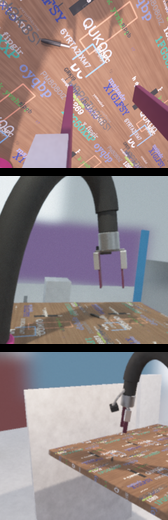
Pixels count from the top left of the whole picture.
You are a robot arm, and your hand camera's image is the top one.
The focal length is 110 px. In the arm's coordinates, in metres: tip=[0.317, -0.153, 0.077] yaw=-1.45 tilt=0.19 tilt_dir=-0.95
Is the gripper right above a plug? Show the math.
Plug: at (53, 43)
Going straight down, the gripper lands at: (79, 70)
Error right in the picture ~ -0.051 m
Error up in the picture ~ 0.055 m
Picture right, in the arm's axes = (cos(yaw), sin(yaw)) = (cos(-1.45), sin(-1.45)) = (0.121, -0.993)
Picture up, in the arm's axes = (-sin(yaw), cos(yaw)) = (0.993, 0.121)
Move = error right * picture right + error up * picture up = -0.051 * (0.121, -0.993) + 0.055 * (0.993, 0.121) = (0.048, 0.057) m
New position = tip + move = (0.317, -0.153) + (0.048, 0.057) = (0.365, -0.096) m
Length of the move = sqrt(0.048**2 + 0.057**2) = 0.075 m
Lined up (within 0.02 m)? 0.075 >= 0.02, so no
